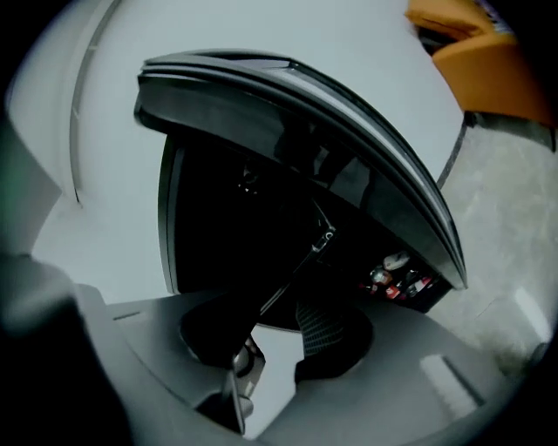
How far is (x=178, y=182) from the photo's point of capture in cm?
12.7

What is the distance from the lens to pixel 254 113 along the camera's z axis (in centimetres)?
6.8

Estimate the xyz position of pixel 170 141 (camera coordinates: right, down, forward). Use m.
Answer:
(-0.112, -0.081, 0.100)

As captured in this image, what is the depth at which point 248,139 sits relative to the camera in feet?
0.266

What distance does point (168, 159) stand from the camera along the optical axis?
112 millimetres

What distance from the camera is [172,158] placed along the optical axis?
11.2 cm

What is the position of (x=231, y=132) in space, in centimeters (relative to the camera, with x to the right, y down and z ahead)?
(-3.3, -6.0, 7.8)

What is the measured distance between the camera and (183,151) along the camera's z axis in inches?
4.31

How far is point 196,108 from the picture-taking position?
6.3 cm

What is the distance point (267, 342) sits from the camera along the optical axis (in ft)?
2.094

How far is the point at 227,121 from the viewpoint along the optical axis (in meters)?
0.072
